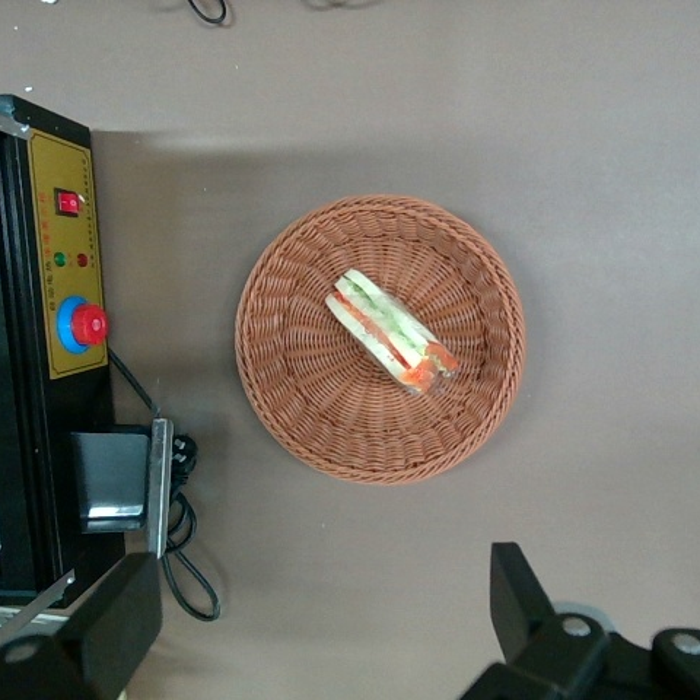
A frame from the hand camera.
1. Would a computed width ratio of the sandwich over the basket at <290, 423> below one be a mistake?
a: no b: yes
a
2. Would the basket at <290, 423> overhang the gripper less than the sandwich does?
a: yes b: no
b
